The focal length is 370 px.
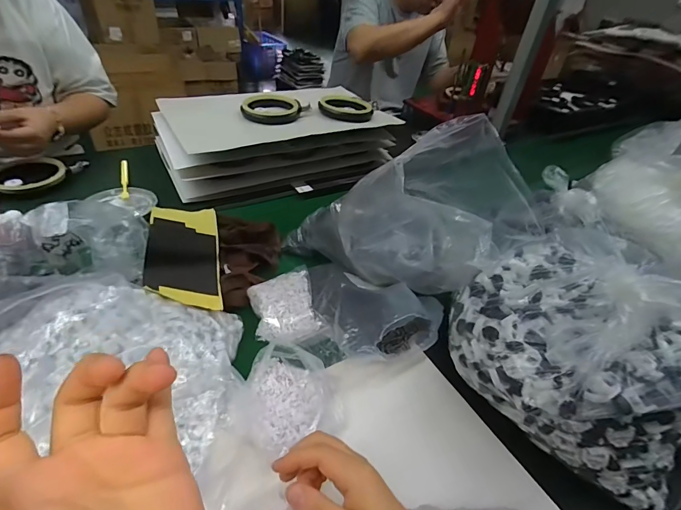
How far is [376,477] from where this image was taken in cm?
30.4

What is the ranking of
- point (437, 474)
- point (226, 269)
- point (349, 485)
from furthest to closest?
point (226, 269)
point (437, 474)
point (349, 485)

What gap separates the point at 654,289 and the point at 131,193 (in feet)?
2.631

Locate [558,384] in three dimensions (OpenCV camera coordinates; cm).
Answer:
(19.6, 11.7, 33.0)

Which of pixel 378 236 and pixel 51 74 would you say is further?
pixel 51 74

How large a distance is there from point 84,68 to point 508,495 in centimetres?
116.1

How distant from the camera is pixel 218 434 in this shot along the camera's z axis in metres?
0.373

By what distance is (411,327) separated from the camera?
0.515m

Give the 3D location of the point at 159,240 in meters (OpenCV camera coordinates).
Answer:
(-0.258, -0.021, 0.521)

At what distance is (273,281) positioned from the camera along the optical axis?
21.26 inches

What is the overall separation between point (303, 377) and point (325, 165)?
0.555 m

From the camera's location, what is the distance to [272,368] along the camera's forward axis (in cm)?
44.4

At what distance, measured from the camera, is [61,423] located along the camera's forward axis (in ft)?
0.571

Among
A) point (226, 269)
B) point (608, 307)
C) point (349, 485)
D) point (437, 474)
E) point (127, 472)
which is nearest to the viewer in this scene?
point (127, 472)

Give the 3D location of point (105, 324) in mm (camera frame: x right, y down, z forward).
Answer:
(-251, 74, 391)

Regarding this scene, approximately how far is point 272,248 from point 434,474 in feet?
1.362

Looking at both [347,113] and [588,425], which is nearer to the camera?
[588,425]

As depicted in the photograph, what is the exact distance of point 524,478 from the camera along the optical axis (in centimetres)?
39.8

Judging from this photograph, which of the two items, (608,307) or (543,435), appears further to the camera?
(543,435)

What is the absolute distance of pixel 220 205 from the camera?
0.747m

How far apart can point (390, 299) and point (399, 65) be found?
1228 mm

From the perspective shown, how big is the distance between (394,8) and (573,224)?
111.1 centimetres

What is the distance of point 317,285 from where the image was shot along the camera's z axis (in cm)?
53.5
